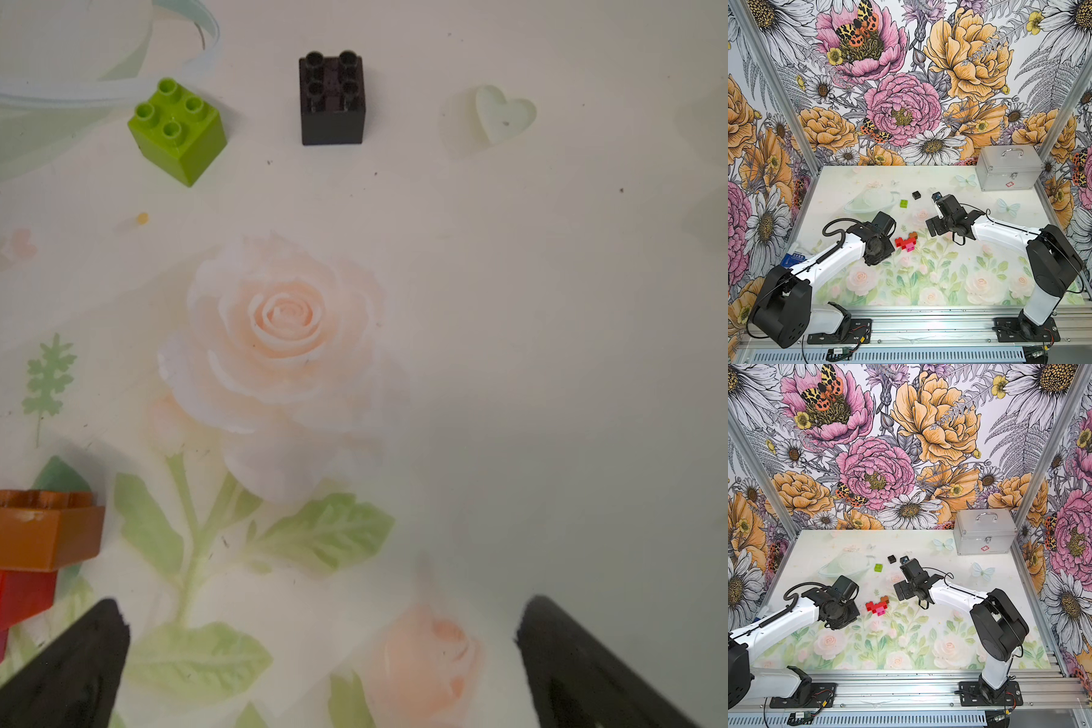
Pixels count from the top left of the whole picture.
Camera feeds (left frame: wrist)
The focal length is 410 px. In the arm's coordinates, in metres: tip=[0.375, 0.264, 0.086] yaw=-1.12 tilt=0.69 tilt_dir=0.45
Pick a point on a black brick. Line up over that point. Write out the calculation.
Black brick: pixel (331, 100)
Going straight down, the gripper lands at: (325, 554)
Offset right in the image ~ 0.003 m
Offset up in the image ~ 0.196 m
Image right, in the arm's axes = (cos(yaw), sin(yaw)) = (cos(-1.12), sin(-1.12)) = (0.436, -0.900)
Image up, in the arm's axes = (-sin(yaw), cos(yaw)) = (0.900, 0.436)
Move = offset right * image right + offset up * image up = 0.003 * (0.436, -0.900) + 0.196 * (0.900, 0.436) = (0.178, 0.083) m
Target = tip + move = (0.375, 0.264) + (0.178, 0.083) = (0.553, 0.347) m
Length of the move = sqrt(0.178**2 + 0.083**2) = 0.196 m
Already lined up (within 0.02 m)? 0.196 >= 0.02, so no
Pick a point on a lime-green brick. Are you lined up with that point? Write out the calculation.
Lime-green brick: pixel (179, 129)
Going straight down, the gripper lands at: (325, 554)
Offset right in the image ~ -0.068 m
Offset up in the image ~ 0.175 m
Image right, in the arm's axes = (cos(yaw), sin(yaw)) = (cos(-1.12), sin(-1.12)) = (0.436, -0.900)
Image up, in the arm's axes = (-sin(yaw), cos(yaw)) = (0.900, 0.436)
Move = offset right * image right + offset up * image up = -0.068 * (0.436, -0.900) + 0.175 * (0.900, 0.436) = (0.128, 0.138) m
Target = tip + move = (0.375, 0.264) + (0.128, 0.138) = (0.503, 0.402) m
Length of the move = sqrt(0.128**2 + 0.138**2) = 0.188 m
Lined up (within 0.02 m)? 0.188 >= 0.02, so no
